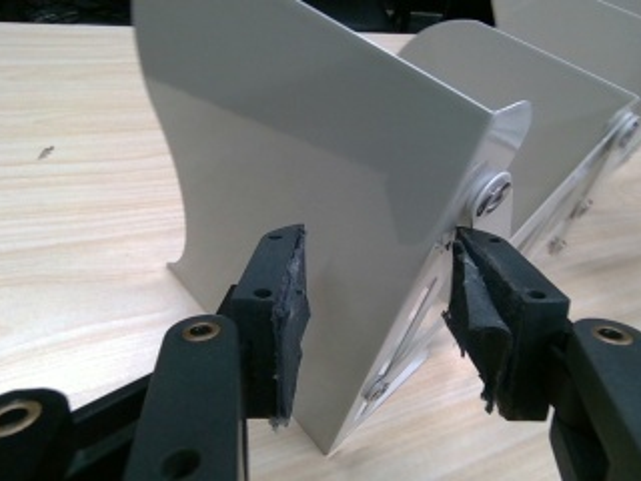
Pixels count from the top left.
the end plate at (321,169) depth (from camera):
0.110 meters
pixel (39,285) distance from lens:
0.237 meters
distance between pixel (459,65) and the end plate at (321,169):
0.098 meters
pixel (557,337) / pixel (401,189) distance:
0.042 meters
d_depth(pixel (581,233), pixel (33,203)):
0.060 meters
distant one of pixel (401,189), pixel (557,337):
Pixel (401,189)
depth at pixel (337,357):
0.149 meters
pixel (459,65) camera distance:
0.171 meters
